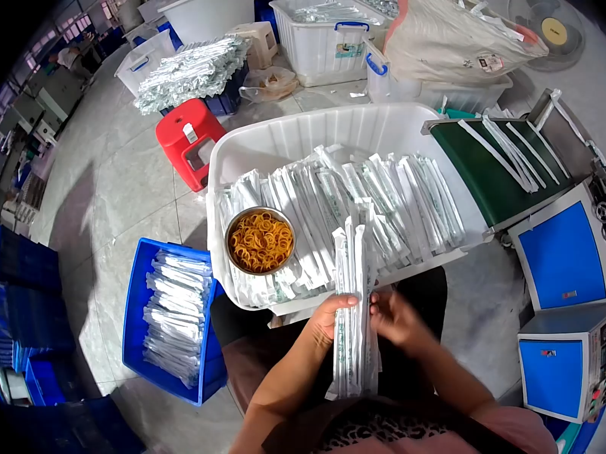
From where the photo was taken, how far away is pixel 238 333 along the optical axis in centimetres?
43.1

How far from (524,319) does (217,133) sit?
1.69 metres

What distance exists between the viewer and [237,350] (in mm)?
407

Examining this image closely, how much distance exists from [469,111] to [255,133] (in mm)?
983

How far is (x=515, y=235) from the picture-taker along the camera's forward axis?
2.308 feet

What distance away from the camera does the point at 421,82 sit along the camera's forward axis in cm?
67.8

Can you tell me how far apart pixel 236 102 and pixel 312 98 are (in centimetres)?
45.0

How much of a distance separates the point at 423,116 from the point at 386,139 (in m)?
0.18

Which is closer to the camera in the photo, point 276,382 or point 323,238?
point 276,382

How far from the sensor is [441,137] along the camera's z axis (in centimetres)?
51.8

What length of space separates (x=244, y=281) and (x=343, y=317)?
0.23 meters

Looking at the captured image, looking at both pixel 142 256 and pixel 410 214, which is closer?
pixel 410 214

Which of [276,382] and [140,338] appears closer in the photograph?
[276,382]

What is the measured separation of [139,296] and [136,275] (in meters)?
0.09

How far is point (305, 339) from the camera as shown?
13.83 inches

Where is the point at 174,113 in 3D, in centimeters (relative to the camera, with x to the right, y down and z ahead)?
(-60.4, -53.3, 86.9)

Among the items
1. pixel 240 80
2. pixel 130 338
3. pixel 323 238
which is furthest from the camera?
pixel 240 80

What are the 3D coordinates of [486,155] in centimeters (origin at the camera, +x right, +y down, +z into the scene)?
(52.4, -22.2, 49.6)

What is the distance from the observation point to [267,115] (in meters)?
1.20

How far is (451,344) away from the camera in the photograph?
70.8cm

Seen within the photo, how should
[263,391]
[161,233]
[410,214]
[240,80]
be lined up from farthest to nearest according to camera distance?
[240,80]
[161,233]
[410,214]
[263,391]

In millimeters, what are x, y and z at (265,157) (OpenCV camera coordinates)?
(-125, -227, 730)

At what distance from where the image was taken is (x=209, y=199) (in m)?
0.56
